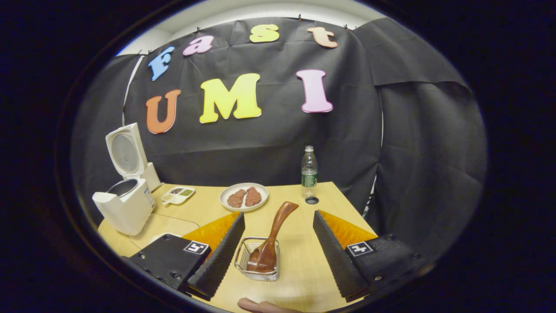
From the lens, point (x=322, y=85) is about six hundred ninety-six millimetres away.
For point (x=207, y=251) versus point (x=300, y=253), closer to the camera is point (x=207, y=251).
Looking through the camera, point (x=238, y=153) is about seven hundred sixty-six millimetres away.
